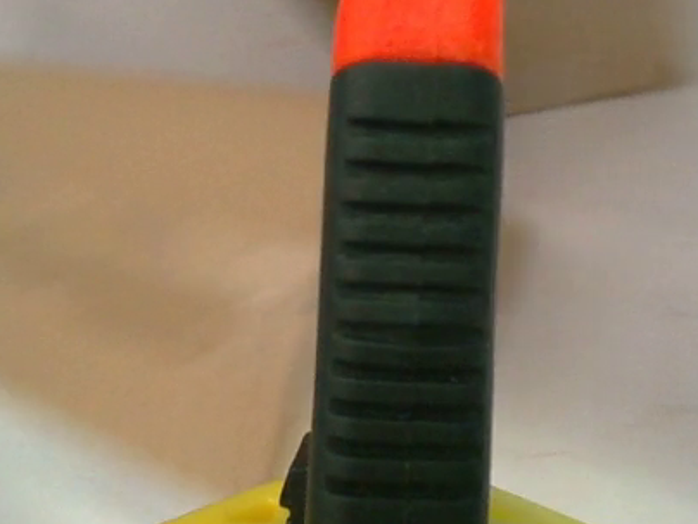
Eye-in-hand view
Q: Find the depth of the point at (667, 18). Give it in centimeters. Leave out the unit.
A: 26.5
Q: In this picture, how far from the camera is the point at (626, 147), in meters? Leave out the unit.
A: 0.330
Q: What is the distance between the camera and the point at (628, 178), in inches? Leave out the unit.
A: 12.8
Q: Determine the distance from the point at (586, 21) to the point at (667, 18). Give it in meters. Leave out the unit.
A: 0.032
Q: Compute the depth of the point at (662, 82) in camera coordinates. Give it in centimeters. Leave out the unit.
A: 31.6
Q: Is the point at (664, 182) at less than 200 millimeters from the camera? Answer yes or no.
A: No
